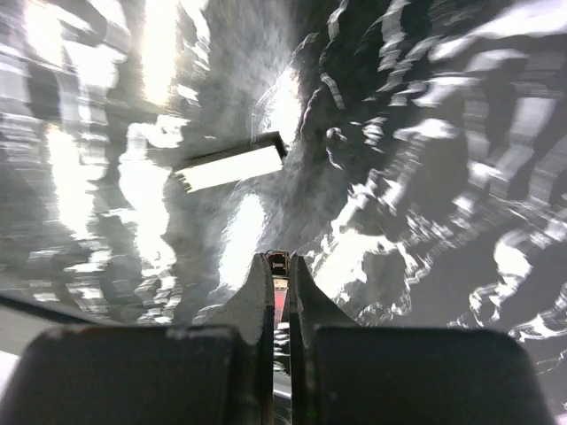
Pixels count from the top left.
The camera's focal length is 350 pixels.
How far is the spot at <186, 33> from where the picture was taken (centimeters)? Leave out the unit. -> 14.8
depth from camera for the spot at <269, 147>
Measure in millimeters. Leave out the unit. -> 174
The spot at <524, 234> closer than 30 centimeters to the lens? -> Yes
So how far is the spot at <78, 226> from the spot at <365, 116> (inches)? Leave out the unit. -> 8.4
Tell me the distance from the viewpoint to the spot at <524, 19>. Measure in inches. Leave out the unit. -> 5.0
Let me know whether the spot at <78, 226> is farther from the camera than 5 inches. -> Yes
